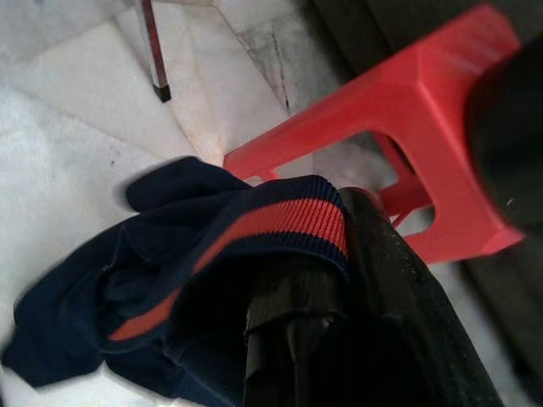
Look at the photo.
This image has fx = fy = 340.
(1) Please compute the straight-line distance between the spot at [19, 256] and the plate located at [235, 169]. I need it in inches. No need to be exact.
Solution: not in the image
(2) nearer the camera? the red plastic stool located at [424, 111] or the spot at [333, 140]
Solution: red plastic stool located at [424, 111]
